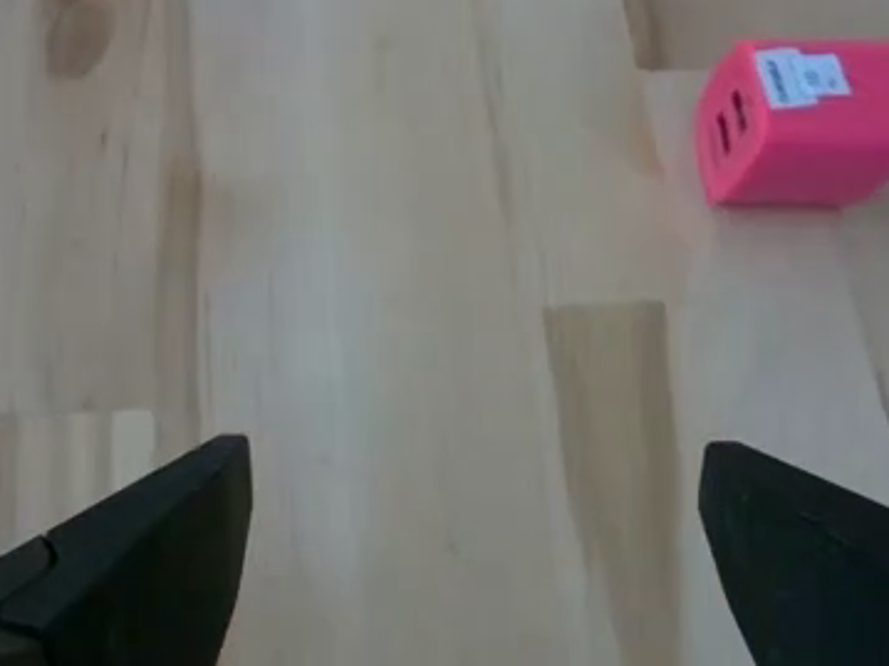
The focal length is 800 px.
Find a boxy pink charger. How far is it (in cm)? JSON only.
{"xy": [806, 120], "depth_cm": 18.6}
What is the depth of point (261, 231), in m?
0.204
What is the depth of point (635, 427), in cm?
19.2
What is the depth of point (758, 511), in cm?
9.1
